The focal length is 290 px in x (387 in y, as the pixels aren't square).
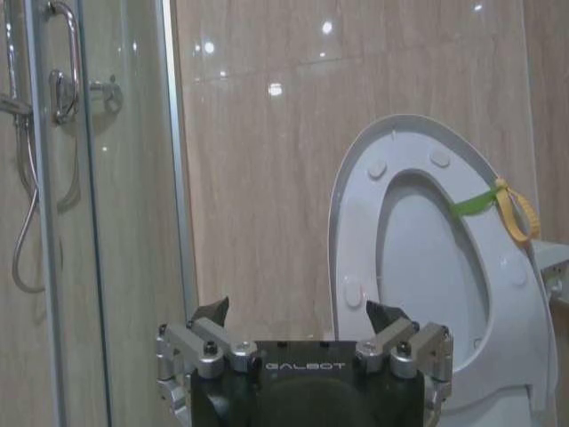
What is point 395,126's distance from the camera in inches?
24.94

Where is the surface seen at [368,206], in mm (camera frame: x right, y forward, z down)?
(159, 572, -20)

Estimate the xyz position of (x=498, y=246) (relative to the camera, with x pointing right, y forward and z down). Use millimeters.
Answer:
(379, 519, 35)

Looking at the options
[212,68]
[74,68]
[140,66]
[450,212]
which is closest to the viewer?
[74,68]

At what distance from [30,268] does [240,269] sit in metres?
0.650

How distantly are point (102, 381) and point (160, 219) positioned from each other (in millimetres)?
350

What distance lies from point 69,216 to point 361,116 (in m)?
0.726

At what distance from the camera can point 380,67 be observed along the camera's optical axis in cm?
85.0

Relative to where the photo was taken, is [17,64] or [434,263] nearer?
[434,263]

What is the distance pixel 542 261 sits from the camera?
2.320 feet

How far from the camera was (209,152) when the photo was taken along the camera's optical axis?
877 millimetres

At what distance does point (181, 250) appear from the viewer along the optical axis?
0.835 m

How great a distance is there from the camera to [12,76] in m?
0.862

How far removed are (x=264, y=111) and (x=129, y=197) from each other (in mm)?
417

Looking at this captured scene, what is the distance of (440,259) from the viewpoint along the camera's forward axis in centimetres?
58.2

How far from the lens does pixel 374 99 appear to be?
33.51 inches

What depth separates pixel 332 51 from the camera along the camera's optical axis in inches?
33.75

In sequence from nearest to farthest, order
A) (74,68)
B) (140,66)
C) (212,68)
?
(74,68)
(140,66)
(212,68)

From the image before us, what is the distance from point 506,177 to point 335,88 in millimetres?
531

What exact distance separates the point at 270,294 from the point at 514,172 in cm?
75.5

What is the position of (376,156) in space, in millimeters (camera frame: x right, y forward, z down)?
(184, 601, -100)

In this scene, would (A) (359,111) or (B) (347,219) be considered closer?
(B) (347,219)
